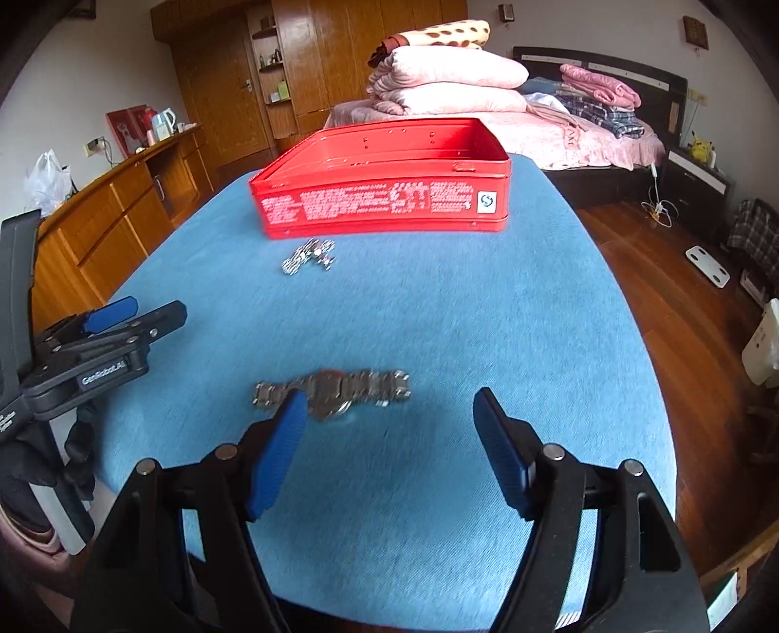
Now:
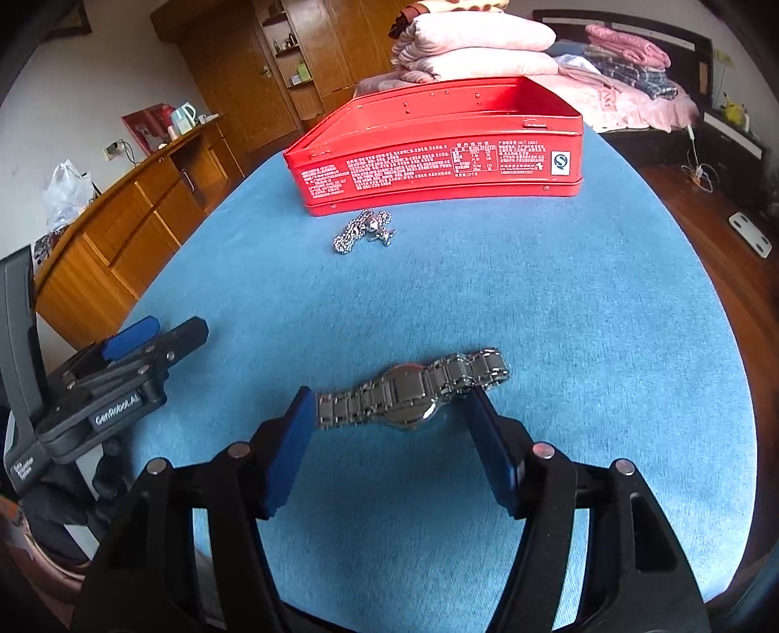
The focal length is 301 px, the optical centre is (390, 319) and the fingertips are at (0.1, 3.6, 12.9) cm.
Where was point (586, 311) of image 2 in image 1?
[487, 329]
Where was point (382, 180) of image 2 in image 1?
[330, 212]
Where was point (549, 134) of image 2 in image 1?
[477, 176]
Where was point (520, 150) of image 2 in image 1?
[450, 190]
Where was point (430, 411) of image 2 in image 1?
[342, 408]
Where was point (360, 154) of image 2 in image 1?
[312, 188]
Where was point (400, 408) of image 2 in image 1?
[320, 404]
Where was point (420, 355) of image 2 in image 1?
[341, 361]
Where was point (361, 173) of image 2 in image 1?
[313, 205]
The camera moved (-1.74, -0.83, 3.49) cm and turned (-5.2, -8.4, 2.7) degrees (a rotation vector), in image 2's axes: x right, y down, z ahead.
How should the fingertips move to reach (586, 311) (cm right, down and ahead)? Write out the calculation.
In image 1: (487, 329)
Lens distortion: too large to triangulate
Estimated depth ≈ 13.2 cm
Right of the camera ≈ 10.2 cm
Down from the camera ≈ -0.4 cm
Offset = (right, down, depth) - fingertips = (10.2, -0.4, 13.2) - (0.1, 3.6, 12.9) = (10.1, -4.0, 0.3) cm
If I closed now, would that point be between the fingertips? no
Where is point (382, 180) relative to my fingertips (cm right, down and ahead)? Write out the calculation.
In image 1: (330, 212)
Lens distortion: too large to triangulate
Estimated depth ≈ 22.4 cm
Right of the camera ≈ -0.6 cm
Down from the camera ≈ -11.2 cm
Offset = (right, down, depth) - fingertips = (-0.6, -11.2, 22.4) - (0.1, 3.6, 12.9) = (-0.7, -14.8, 9.5) cm
If I closed now, would that point be between the fingertips? no
